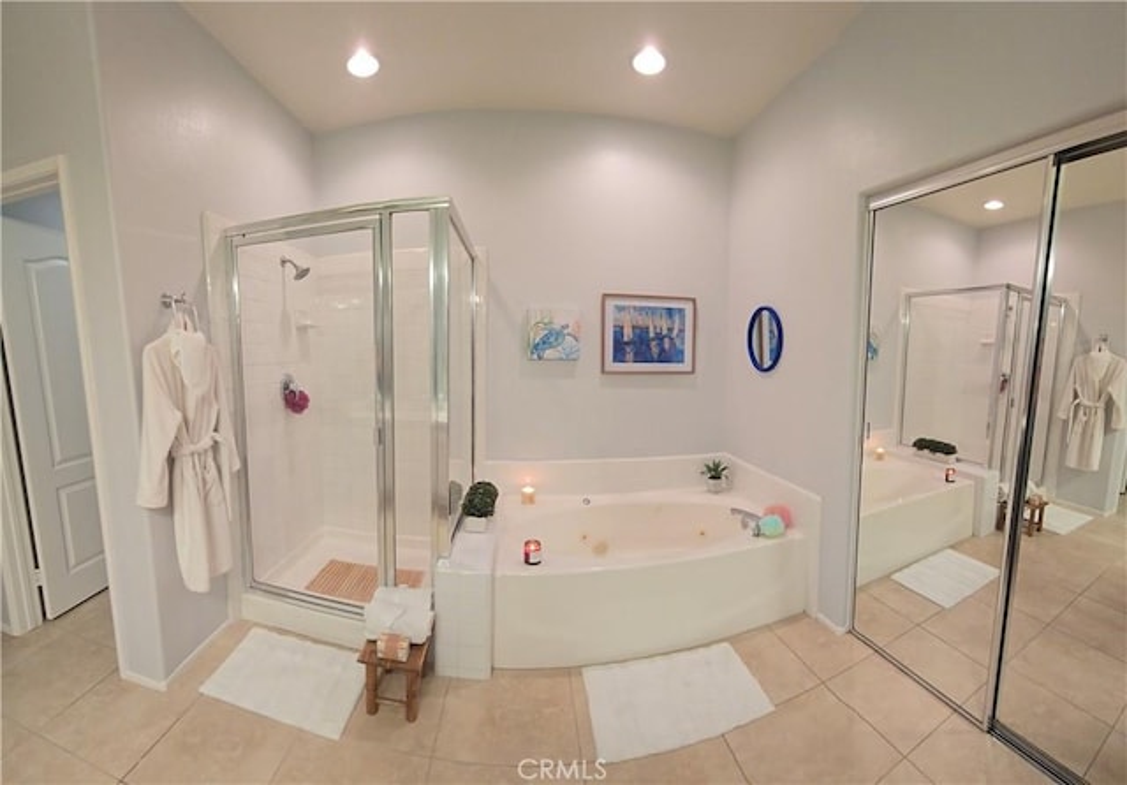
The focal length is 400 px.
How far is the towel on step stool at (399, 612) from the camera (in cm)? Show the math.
Edge pixels: (363, 615), (434, 615)
Actual span parallel to the image plane ≈ 28.0 cm
Span in pixels = 434 − 363 = 71 px
Depth = focal length × actual span ÷ span in pixels = 400 × 28.0 ÷ 71 = 157.7 cm
